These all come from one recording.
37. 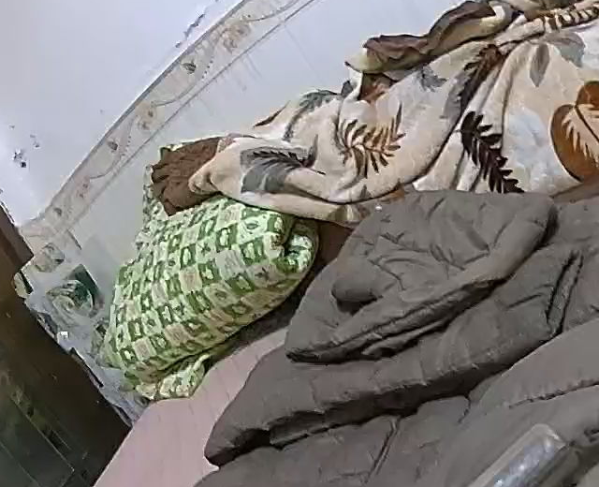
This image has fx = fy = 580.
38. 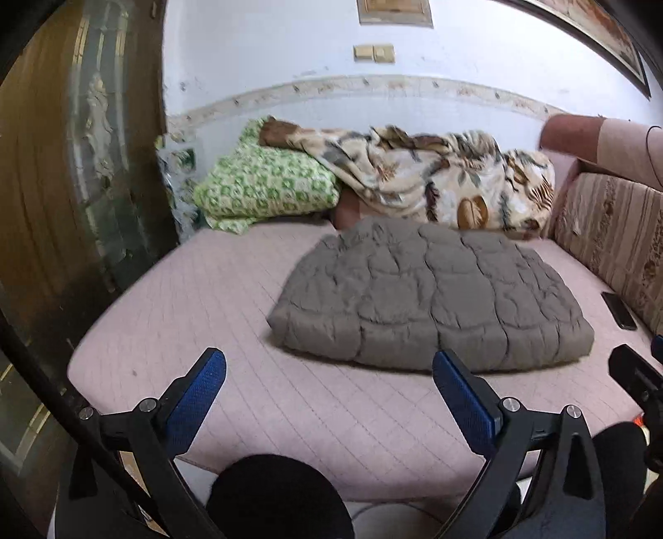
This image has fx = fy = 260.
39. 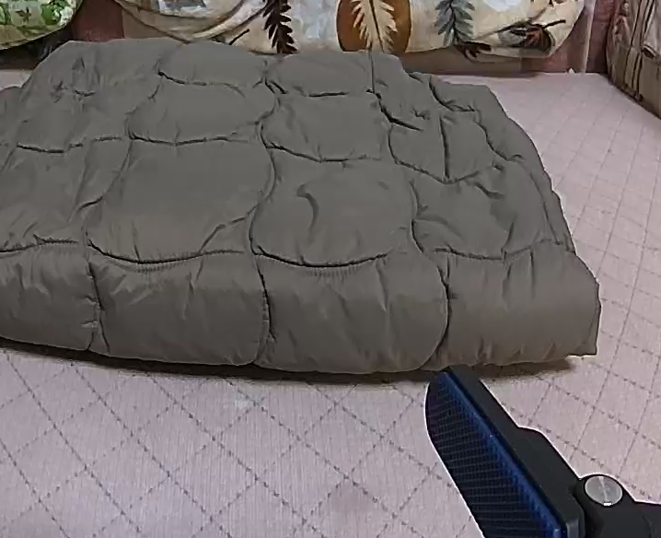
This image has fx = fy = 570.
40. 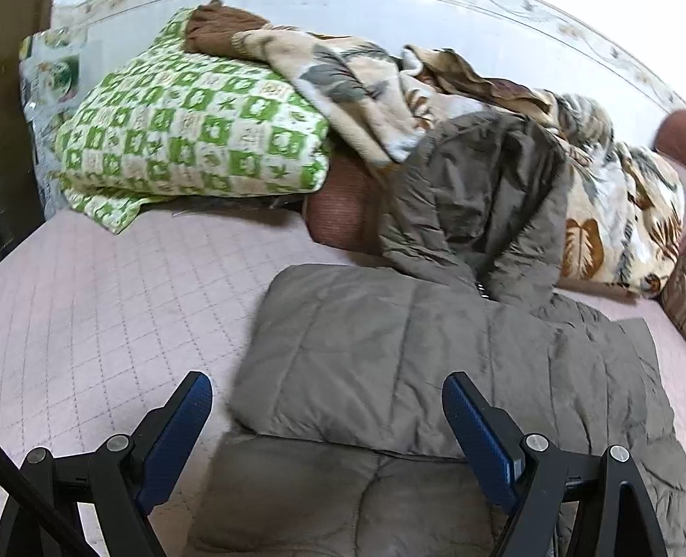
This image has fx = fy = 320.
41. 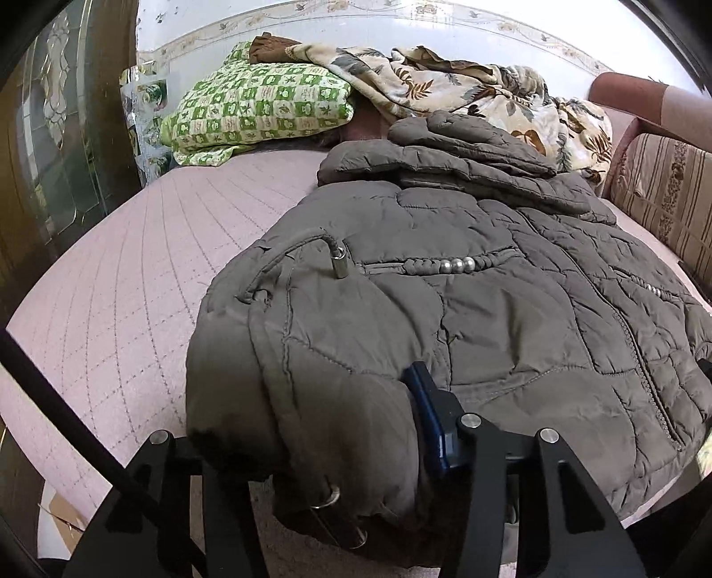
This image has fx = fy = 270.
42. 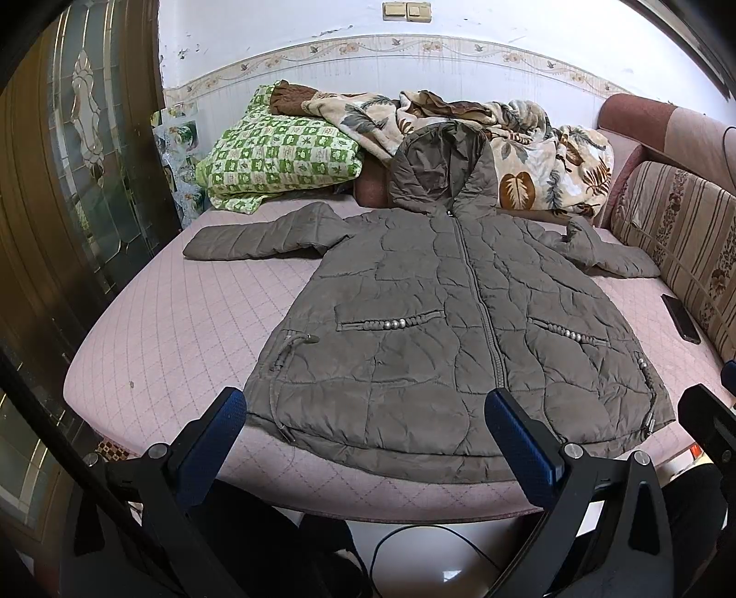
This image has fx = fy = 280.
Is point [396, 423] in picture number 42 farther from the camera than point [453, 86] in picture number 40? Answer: No
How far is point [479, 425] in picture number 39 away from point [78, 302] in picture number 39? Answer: Around 26 centimetres
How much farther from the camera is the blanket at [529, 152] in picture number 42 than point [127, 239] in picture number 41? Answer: 36 centimetres
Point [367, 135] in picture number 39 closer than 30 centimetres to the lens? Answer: No
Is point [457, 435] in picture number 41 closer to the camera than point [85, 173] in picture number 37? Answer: Yes
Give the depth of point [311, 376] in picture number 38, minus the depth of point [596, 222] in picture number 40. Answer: -11 centimetres
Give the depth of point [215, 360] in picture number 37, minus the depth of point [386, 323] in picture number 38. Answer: 74 centimetres
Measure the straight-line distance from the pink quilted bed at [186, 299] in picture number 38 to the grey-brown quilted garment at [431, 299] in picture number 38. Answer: Around 50 centimetres
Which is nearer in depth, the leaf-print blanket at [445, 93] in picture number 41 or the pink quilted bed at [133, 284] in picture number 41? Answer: The pink quilted bed
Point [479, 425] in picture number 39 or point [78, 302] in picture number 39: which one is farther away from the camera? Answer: Point [78, 302] in picture number 39
